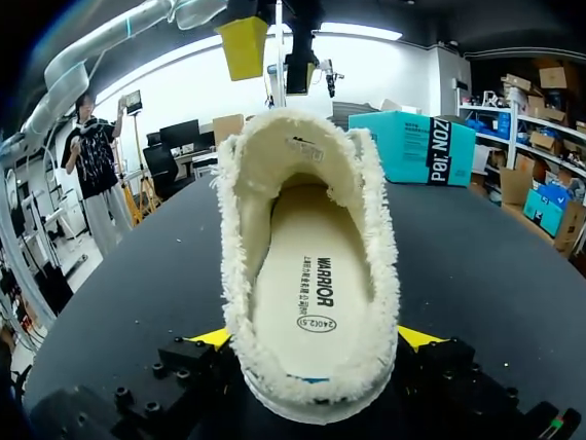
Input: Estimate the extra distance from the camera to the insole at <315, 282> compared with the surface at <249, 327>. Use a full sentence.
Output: The difference in camera distance, the insole at <315, 282> minus the surface at <249, 327>, is 3.8 cm.
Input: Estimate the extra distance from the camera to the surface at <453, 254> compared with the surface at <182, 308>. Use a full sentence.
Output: The difference in camera distance, the surface at <453, 254> minus the surface at <182, 308>, is 3.1 cm.
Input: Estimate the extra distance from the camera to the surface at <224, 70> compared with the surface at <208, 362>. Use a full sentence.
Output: The difference in camera distance, the surface at <224, 70> minus the surface at <208, 362>, is 269.1 cm.
